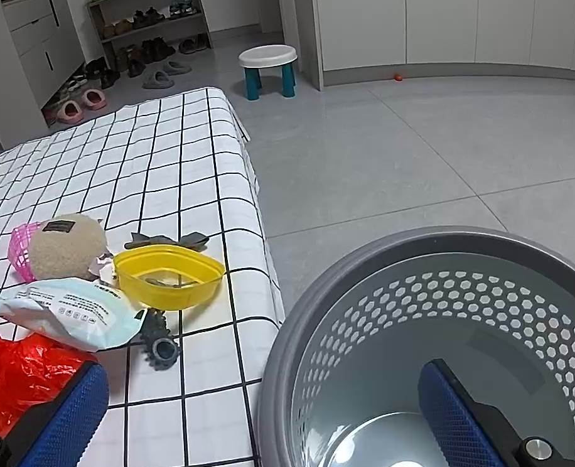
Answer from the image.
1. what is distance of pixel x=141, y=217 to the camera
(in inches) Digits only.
13.9
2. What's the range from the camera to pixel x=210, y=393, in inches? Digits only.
8.4
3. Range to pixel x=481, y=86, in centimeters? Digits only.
166.4
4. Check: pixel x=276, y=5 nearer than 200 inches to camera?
yep
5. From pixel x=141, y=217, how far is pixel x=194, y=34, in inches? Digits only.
110.7
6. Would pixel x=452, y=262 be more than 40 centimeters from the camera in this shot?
nope
